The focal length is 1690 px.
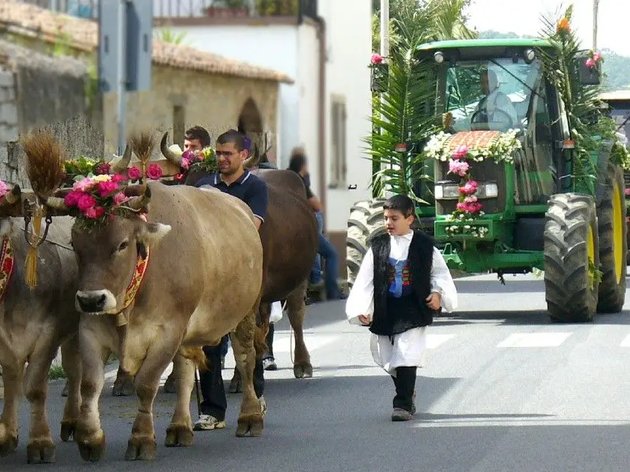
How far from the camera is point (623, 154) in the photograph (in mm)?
21415

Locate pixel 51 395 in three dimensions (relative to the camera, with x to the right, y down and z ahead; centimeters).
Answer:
(-206, 125, 1321)

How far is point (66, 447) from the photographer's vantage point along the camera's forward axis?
1023 centimetres

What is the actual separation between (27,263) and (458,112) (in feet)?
35.0

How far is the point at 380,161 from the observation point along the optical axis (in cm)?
2001

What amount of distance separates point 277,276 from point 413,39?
8.00m

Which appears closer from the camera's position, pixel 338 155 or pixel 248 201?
pixel 248 201

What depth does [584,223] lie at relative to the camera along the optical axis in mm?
18378

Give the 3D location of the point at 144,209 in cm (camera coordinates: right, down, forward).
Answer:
(-96, -15, 956)

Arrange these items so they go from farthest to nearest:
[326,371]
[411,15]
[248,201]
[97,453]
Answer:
[411,15]
[326,371]
[248,201]
[97,453]

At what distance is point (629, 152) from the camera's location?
88.8 ft

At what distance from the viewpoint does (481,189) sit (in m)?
19.0

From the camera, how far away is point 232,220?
430 inches

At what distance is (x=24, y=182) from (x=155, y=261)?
4189 millimetres

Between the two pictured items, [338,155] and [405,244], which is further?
[338,155]

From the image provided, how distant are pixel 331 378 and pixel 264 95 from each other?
617 inches

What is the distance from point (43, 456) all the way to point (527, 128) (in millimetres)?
10943

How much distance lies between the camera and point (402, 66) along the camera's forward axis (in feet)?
64.5

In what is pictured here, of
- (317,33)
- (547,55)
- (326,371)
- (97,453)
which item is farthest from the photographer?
(317,33)

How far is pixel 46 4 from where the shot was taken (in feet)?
33.9

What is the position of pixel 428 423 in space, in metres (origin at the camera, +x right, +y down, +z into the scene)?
(0.76, 1.26, 11.33)

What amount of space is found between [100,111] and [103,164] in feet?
1.90

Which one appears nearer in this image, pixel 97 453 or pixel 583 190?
pixel 97 453
